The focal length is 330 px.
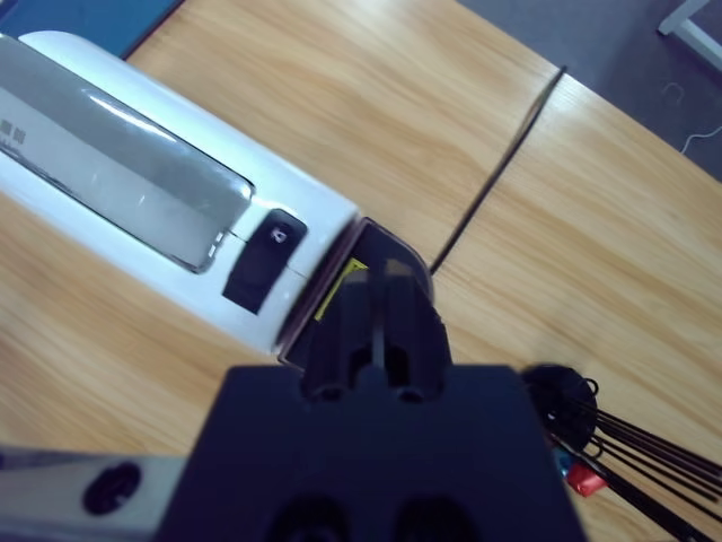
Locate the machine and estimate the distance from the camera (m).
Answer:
[148, 208], 0.152 m

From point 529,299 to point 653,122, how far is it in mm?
1298

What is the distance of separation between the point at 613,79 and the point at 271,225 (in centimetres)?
154.0

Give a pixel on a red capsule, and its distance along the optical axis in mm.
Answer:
(581,478), 280 mm

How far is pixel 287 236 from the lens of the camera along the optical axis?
0.508ft

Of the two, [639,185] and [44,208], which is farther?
[639,185]

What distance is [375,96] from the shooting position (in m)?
0.38

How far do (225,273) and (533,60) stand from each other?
439mm

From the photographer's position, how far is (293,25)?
0.38 meters

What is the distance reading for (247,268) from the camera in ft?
0.50

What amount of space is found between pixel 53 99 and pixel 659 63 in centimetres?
175.7

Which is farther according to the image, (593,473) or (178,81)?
(178,81)

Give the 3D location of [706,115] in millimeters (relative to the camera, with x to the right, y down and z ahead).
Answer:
(1254, -640, 1193)

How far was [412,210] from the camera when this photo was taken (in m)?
0.38

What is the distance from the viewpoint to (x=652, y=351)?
391 mm

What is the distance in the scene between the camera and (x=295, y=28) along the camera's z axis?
38.0 centimetres

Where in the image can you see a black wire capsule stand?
[587, 419]

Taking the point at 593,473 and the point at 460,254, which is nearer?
the point at 593,473

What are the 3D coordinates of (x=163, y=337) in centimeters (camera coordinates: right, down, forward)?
(-22.5, 5.4, 36.2)

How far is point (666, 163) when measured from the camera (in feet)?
1.30
